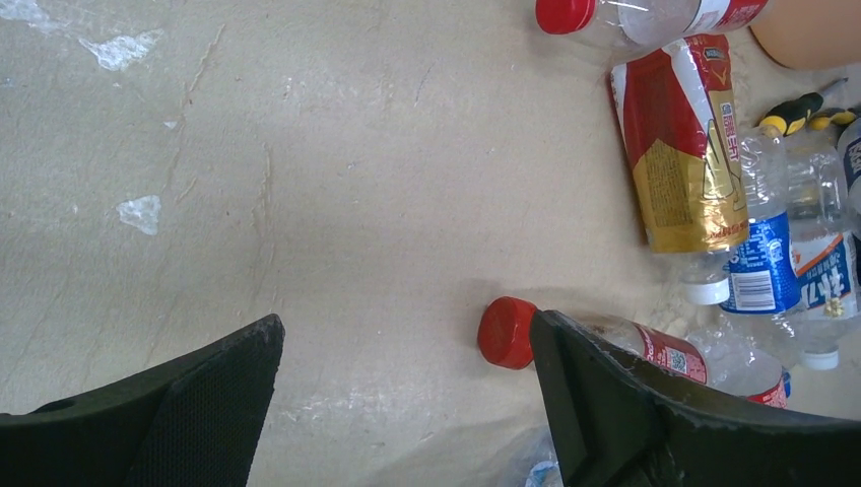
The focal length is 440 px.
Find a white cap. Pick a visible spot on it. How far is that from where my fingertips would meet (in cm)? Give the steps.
Where the fingertips would meet: at (414, 318), depth ~ 14.8 cm
White cap: at (704, 294), depth ~ 30.9 cm
Ahead = object depth - fingertip depth = 30.9 - 14.8 = 16.1 cm
Right of the fingertips ~ 19.8 cm
Down from the fingertips ~ 1.1 cm
Straight-line distance = sqrt(ahead**2 + right**2 + down**2) = sqrt(16.1**2 + 19.8**2 + 1.1**2) = 25.5 cm
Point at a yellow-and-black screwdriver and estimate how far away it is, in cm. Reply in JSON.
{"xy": [787, 117], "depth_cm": 39.3}
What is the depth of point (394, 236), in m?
0.246
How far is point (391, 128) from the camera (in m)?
0.245
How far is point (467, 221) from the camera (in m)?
0.268
